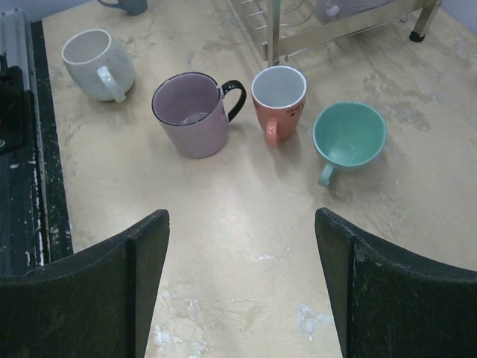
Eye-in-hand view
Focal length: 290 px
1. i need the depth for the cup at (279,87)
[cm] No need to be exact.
It's 39 centimetres away.
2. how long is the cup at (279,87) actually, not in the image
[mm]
It's about 94 millimetres long.
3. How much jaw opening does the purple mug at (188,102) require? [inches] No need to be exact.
I'd estimate 4 inches.
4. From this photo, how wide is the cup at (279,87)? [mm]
roughly 61 millimetres
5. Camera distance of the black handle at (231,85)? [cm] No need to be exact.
38 centimetres.
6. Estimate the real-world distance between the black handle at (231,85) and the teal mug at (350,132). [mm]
Close to 171 millimetres.
